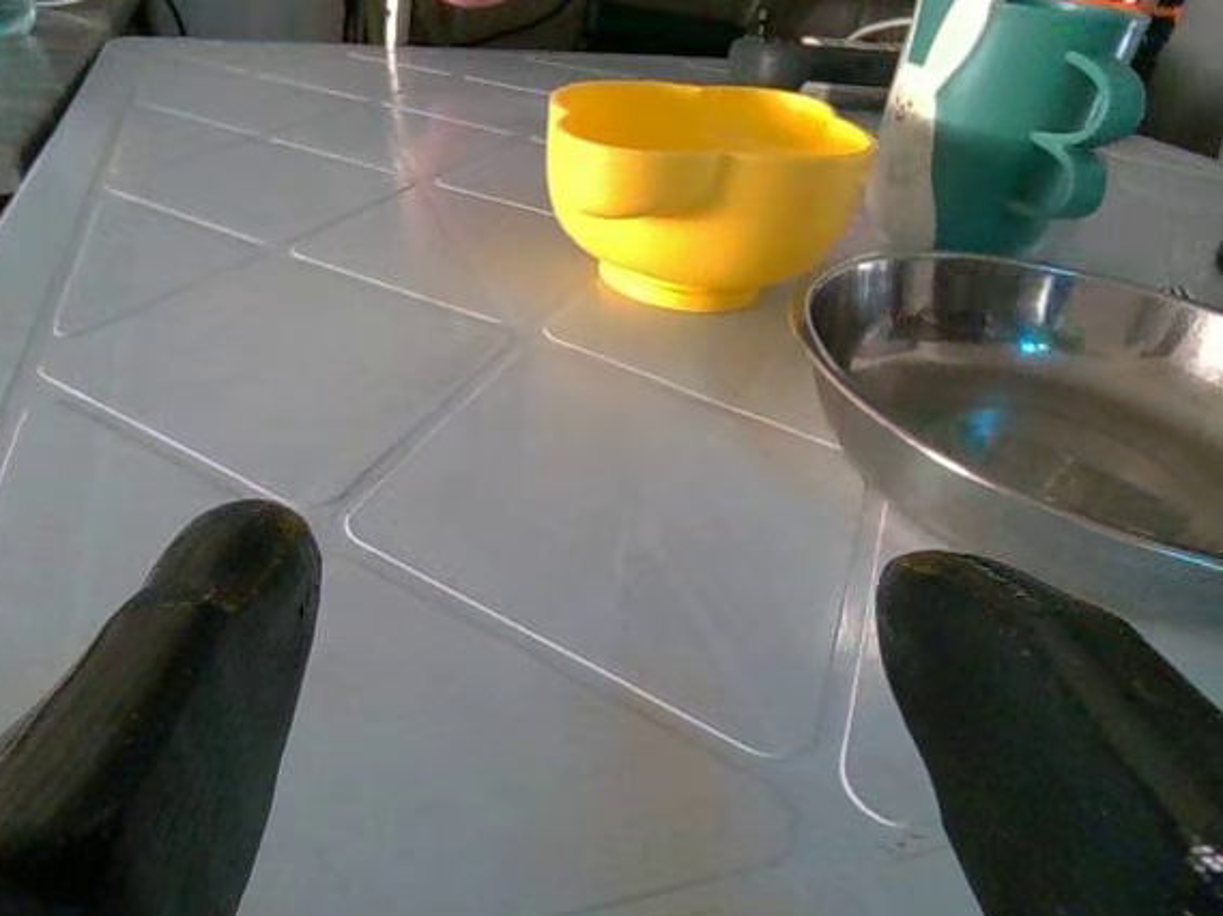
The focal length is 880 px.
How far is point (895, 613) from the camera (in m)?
0.10
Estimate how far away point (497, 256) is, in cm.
32.0
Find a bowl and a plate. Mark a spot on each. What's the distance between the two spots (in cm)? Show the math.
Bowl: pixel (708, 185), depth ≈ 24.7 cm
Plate: pixel (1028, 411), depth ≈ 25.1 cm
Gap in the image plane ≈ 11.3 cm
Depth gap = 25.1 - 24.7 = 0.4 cm
Straight-line distance = √(gap in the image plane² + depth gap²) = √(11.3² + 0.4²) = 11.3 cm
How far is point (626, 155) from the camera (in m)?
0.24
